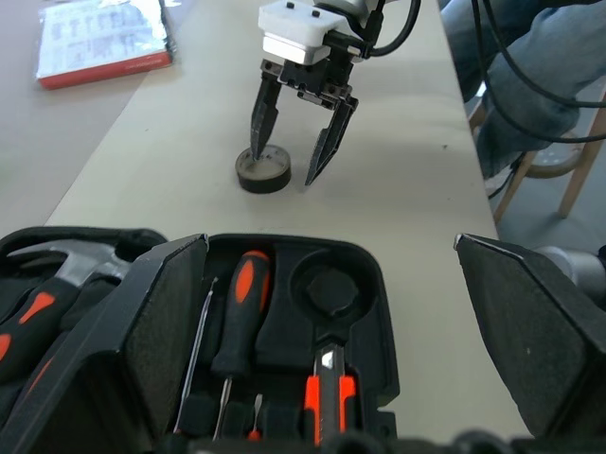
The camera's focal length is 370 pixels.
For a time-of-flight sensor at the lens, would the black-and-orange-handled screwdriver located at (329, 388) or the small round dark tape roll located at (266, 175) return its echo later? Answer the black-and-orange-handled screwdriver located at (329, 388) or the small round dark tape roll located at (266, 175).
the small round dark tape roll
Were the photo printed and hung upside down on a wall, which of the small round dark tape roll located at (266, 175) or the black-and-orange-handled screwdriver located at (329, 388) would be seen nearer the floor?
the small round dark tape roll
